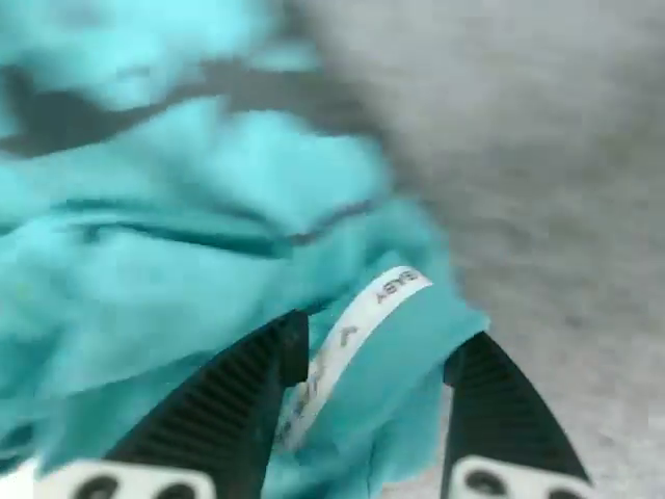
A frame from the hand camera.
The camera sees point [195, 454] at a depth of 8.1 cm.
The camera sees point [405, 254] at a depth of 12.9 cm.
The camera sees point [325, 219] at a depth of 12.5 cm.
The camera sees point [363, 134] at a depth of 12.5 cm.
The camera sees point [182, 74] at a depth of 11.6 cm.
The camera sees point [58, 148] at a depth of 11.8 cm.
